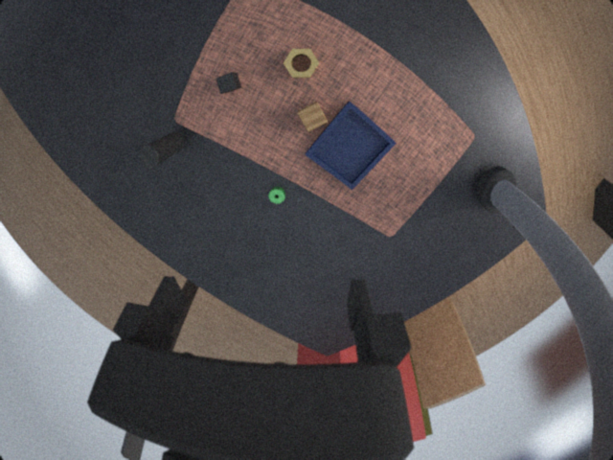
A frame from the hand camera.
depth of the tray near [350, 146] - 320 mm
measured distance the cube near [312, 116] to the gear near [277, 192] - 131 mm
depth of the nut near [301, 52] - 234 mm
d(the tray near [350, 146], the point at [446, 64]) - 201 mm
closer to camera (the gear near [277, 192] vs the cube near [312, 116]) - the cube
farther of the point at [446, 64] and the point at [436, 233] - the point at [436, 233]
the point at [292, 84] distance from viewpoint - 275 mm
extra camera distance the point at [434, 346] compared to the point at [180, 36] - 1468 mm
